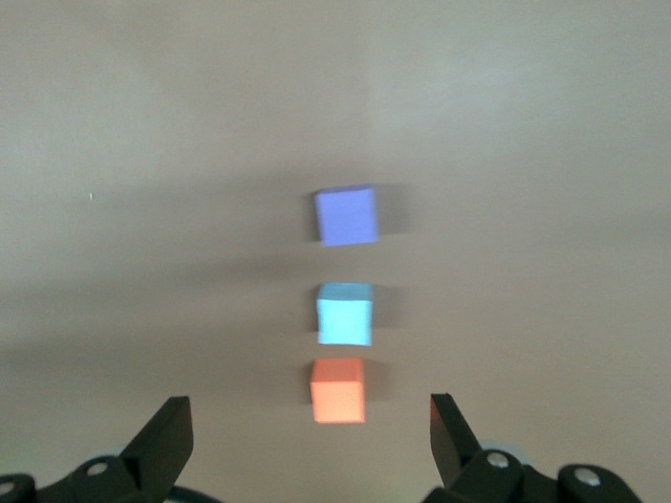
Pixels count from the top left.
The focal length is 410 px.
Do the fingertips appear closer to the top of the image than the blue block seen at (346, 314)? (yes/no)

No.

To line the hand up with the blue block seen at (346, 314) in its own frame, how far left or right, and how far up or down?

You'd move 2.4 cm right and 5.5 cm down.

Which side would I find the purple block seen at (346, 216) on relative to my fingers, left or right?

Should be right.

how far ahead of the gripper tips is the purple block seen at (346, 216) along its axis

Roughly 29.7 cm.

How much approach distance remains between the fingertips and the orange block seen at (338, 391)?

That'd be 34.4 cm.

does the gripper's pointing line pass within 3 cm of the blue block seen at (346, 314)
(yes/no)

no

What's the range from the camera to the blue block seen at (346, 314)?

Its depth is about 50.1 cm.

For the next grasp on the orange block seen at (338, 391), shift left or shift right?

Pretty sure it's right.

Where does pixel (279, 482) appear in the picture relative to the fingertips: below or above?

In the picture, pixel (279, 482) is below the fingertips.

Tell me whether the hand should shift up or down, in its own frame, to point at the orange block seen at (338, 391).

Move down.

